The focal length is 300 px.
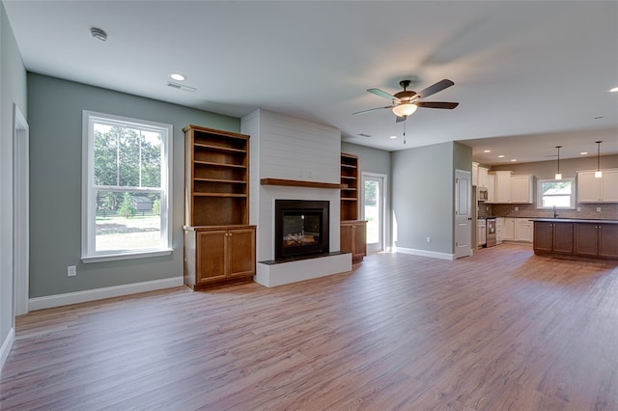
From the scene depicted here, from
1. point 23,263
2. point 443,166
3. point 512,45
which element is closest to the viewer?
point 512,45

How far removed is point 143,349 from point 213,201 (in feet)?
8.95

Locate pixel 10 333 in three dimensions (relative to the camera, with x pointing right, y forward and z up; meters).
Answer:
(-2.64, 2.62, -1.13)

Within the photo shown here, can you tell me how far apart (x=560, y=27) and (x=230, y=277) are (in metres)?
4.75

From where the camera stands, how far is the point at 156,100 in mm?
4430

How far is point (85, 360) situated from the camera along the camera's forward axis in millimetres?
2426

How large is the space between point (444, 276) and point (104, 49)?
579 centimetres

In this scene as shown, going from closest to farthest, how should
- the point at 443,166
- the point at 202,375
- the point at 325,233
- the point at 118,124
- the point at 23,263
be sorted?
the point at 202,375 → the point at 23,263 → the point at 118,124 → the point at 325,233 → the point at 443,166

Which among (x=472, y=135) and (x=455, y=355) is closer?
(x=455, y=355)

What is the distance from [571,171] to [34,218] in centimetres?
1258

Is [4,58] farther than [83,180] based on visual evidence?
No

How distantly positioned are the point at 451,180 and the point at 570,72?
3686mm

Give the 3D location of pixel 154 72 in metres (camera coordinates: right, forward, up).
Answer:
(-1.82, 3.49, 1.57)

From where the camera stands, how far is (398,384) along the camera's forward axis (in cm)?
212

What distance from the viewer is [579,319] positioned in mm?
3297

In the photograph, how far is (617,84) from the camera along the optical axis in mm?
3625

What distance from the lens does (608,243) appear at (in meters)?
6.64

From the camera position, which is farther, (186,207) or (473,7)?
(186,207)

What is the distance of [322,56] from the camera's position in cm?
307

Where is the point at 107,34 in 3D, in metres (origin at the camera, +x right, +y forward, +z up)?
(-1.83, 2.70, 1.56)

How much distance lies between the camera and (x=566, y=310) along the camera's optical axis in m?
3.60

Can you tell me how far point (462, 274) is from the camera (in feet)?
17.9

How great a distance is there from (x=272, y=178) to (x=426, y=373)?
3442mm
